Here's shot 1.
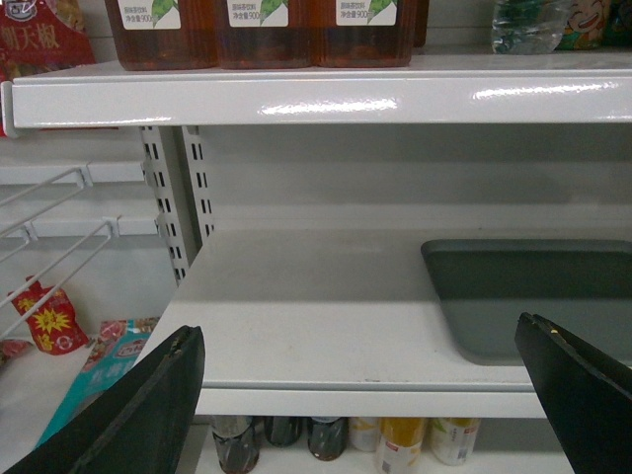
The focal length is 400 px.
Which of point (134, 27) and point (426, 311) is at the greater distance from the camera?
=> Point (426, 311).
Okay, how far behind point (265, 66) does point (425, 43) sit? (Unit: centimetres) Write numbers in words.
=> Twenty-five centimetres.
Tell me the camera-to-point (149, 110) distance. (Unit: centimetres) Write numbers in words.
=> Twenty-five centimetres.
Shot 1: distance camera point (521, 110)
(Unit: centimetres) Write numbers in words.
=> Twenty-four centimetres.
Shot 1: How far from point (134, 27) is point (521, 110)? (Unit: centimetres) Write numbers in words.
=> Twenty-six centimetres.
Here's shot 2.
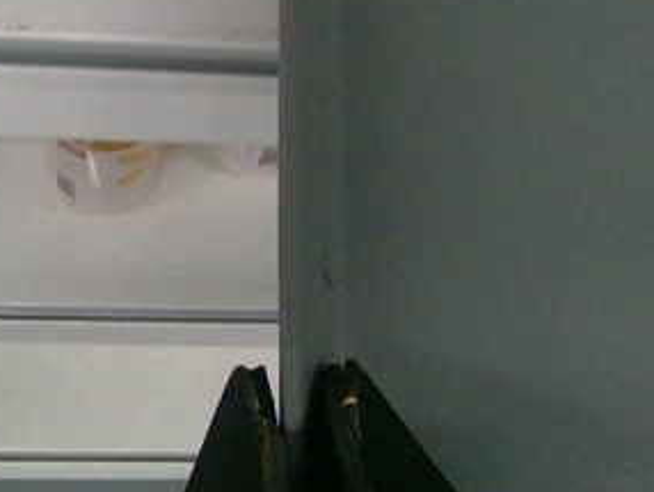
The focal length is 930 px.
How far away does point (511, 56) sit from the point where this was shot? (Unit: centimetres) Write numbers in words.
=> Twelve centimetres.
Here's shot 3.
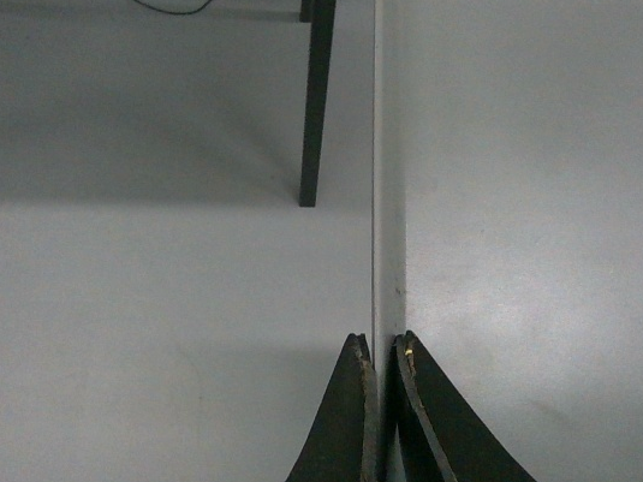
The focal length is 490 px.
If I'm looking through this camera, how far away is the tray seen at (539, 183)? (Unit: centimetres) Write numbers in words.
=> Twelve centimetres.
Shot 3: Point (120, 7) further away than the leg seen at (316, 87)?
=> Yep.
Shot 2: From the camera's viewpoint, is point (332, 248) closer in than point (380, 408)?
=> Nope.
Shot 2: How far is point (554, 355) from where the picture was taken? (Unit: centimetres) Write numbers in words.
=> Eleven centimetres.
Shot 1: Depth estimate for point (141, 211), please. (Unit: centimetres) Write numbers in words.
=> Sixty-seven centimetres.
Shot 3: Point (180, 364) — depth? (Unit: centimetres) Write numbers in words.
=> Ninety-three centimetres.
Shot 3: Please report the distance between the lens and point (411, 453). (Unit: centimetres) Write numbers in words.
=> Eight centimetres.
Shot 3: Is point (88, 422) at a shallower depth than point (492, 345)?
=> Nope.
